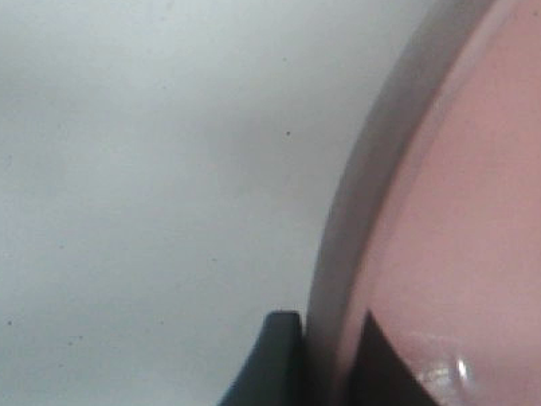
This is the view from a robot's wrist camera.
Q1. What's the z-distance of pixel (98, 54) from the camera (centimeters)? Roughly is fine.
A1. 18 cm.

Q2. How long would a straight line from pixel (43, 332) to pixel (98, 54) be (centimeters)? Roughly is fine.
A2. 9 cm.

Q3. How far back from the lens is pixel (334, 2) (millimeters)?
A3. 199 mm.

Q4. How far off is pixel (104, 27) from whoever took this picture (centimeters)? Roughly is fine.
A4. 18 cm.

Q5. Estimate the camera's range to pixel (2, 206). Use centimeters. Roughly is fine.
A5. 19 cm.

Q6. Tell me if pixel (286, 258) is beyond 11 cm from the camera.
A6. Yes.

